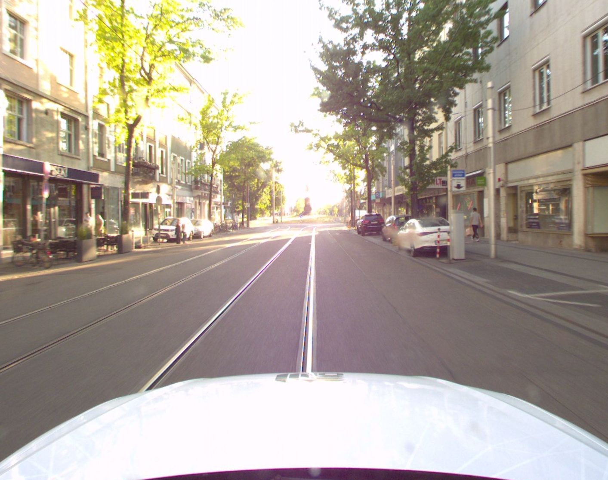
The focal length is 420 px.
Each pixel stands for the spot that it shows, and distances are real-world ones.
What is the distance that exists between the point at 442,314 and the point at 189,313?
4.02 metres

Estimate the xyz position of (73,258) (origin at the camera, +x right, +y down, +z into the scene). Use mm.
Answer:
(-9300, 706, 16865)

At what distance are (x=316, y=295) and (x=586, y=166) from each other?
11667 mm

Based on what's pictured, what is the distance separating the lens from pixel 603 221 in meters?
14.2

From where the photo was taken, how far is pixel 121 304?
24.8 ft

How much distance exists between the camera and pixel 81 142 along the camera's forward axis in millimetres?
24373

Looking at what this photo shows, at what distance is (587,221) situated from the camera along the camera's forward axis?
1420cm

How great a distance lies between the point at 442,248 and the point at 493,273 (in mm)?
4912

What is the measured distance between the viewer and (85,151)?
24.8m

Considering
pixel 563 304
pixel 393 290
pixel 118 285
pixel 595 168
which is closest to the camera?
pixel 563 304

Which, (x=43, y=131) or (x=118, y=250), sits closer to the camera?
(x=118, y=250)

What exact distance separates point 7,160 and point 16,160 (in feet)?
1.53

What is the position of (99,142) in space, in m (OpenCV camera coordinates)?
(-13.46, -6.34, 27.06)

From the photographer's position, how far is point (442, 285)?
9.32 meters

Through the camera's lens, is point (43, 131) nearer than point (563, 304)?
No

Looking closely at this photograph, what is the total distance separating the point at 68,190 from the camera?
24.8 metres

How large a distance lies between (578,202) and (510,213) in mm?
6647

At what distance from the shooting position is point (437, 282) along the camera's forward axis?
9.86m

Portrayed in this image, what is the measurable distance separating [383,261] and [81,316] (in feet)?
32.5

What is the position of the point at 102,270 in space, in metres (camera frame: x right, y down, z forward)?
(-6.16, 0.89, 12.83)

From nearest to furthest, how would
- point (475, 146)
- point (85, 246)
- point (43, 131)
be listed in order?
point (85, 246) < point (43, 131) < point (475, 146)

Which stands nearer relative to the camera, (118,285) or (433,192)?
(118,285)

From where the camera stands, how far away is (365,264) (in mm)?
13167
